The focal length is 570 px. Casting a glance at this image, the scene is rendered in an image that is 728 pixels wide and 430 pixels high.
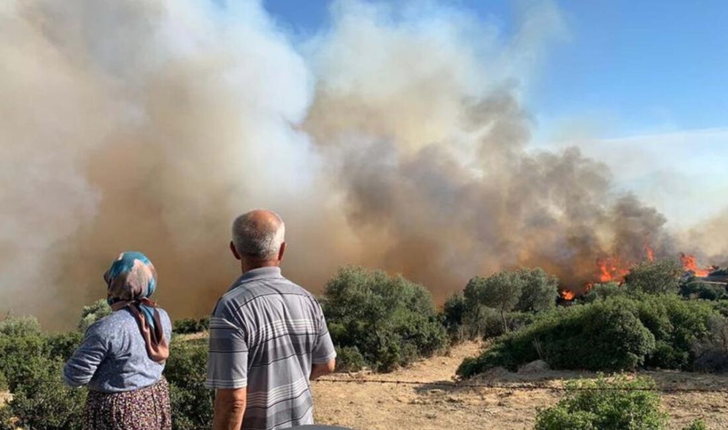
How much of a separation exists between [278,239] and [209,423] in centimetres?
570

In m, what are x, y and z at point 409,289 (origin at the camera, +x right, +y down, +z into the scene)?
(1.55, 2.55, 19.38)

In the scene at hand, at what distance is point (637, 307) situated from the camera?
1348 centimetres

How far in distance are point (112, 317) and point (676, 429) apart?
7798 millimetres

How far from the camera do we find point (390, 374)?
15.1 metres

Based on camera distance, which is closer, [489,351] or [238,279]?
[238,279]

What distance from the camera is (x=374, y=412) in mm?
10180

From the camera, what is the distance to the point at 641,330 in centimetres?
1223

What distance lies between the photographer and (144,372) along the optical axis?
2623mm

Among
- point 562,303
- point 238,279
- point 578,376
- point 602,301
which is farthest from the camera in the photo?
point 562,303

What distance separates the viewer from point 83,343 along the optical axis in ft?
8.20

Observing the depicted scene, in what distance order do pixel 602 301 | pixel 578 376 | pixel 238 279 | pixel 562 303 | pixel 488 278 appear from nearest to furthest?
pixel 238 279
pixel 578 376
pixel 602 301
pixel 488 278
pixel 562 303

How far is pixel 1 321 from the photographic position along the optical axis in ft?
62.2

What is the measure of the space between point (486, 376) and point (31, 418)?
30.1ft

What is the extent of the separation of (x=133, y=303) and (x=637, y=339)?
12.0m

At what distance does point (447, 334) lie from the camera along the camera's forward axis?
18703 millimetres

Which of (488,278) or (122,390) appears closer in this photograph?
(122,390)

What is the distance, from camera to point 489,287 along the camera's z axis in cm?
2078

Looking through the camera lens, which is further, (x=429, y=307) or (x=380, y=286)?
(x=429, y=307)

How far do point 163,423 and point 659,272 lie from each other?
2145 centimetres

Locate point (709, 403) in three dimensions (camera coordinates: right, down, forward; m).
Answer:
(5.53, 3.02, 9.06)

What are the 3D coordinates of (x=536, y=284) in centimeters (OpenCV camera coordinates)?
(700, 281, 2298)

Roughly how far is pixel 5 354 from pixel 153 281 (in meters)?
10.6
